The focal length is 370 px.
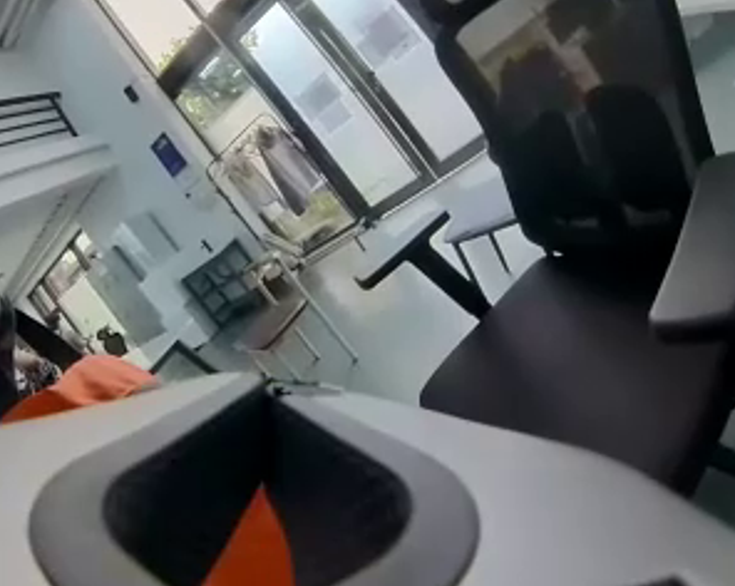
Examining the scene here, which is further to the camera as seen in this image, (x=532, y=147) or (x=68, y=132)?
(x=68, y=132)

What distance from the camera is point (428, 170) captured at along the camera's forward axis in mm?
3386

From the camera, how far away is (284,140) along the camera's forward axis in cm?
313.4

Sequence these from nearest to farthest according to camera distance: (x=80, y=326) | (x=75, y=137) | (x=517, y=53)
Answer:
1. (x=517, y=53)
2. (x=75, y=137)
3. (x=80, y=326)

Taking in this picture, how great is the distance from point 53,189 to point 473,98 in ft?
13.723

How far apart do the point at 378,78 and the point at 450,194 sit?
1200 millimetres

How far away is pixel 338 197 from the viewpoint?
3616 mm

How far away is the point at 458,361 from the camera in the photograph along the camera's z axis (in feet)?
2.353

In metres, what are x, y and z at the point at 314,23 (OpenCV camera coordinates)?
(-0.368, -2.354, 2.788)

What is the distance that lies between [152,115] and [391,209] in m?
2.630

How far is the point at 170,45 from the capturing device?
2.935 m

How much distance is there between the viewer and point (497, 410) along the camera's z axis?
561mm

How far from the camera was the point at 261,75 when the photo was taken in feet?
10.091

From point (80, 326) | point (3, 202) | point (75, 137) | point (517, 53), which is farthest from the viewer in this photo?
point (80, 326)

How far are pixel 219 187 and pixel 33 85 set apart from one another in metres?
2.725

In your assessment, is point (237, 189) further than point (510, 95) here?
Yes

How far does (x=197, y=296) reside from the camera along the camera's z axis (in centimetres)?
398.2

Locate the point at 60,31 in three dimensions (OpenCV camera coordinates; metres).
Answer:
(-3.411, -2.843, 2.658)

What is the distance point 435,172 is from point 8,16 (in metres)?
4.994

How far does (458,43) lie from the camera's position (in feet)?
2.222

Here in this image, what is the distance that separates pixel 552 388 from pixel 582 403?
55 millimetres

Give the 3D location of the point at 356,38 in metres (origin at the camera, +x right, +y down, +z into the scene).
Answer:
(0.004, -2.174, 2.842)

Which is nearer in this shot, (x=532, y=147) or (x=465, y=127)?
(x=532, y=147)
